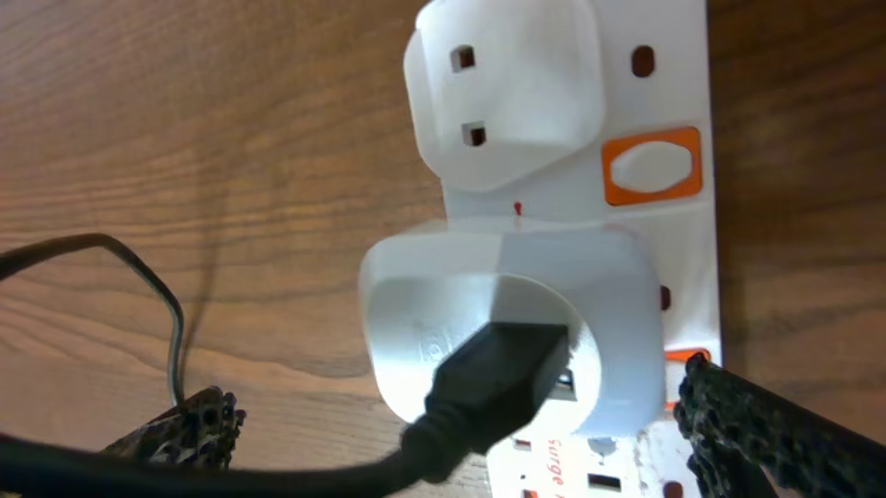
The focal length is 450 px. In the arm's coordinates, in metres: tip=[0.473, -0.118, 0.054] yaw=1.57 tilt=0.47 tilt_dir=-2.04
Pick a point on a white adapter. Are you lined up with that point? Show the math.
White adapter: at (558, 85)
Spot straight below the gripper: (518, 310)
Gap right in the image: about 0.016 m
Gap up in the image: about 0.068 m
Image right, in the arm's axes = (cos(yaw), sin(yaw)) = (cos(1.57), sin(1.57)) = (0.001, 1.000)
Image up, in the arm's axes = (-sin(yaw), cos(yaw)) = (-1.000, 0.001)
Move = gap right * image right + gap up * image up = 0.016 * (0.001, 1.000) + 0.068 * (-1.000, 0.001) = (-0.068, 0.016) m
Target = tip + move = (0.473, -0.118) + (-0.068, 0.016) = (0.405, -0.102) m
Length of the move = sqrt((-0.068)^2 + 0.016^2) = 0.070 m
Lined up (within 0.02 m)? 0.070 >= 0.02, so no
